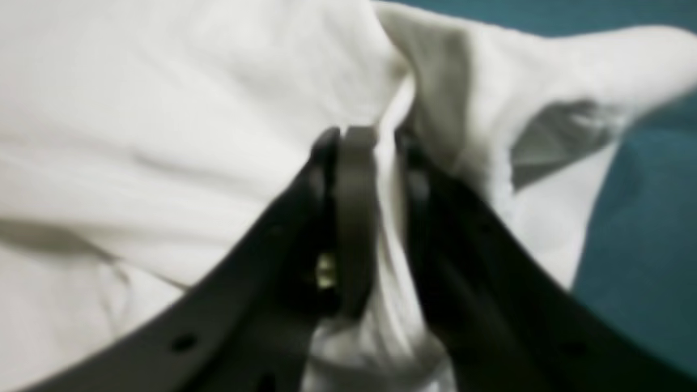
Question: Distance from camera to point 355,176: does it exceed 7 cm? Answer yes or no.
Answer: Yes.

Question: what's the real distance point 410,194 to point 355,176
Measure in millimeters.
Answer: Approx. 13 mm.

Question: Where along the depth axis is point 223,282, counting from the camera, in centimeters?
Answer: Approx. 7.1 cm.

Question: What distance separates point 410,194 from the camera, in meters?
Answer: Approx. 0.095 m.

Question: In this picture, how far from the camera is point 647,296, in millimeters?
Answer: Approx. 111 mm.

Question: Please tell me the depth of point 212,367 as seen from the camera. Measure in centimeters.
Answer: Approx. 5.5 cm.

